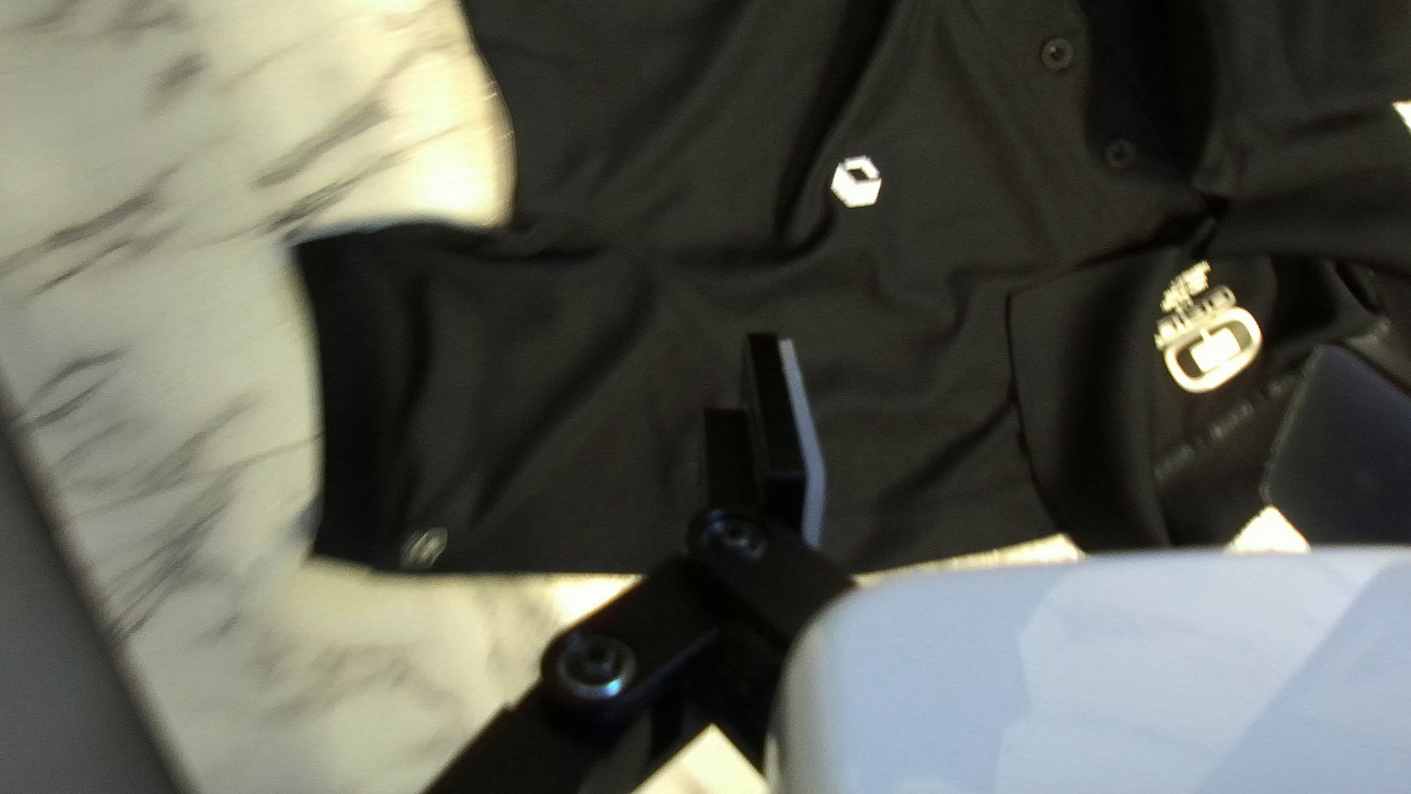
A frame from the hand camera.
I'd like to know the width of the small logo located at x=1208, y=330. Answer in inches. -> 1.5 in.
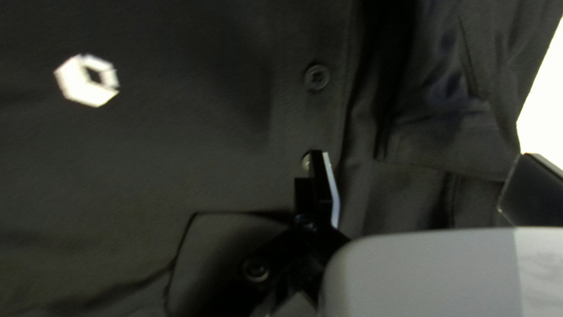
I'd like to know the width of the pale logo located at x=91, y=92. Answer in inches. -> 0.9 in.
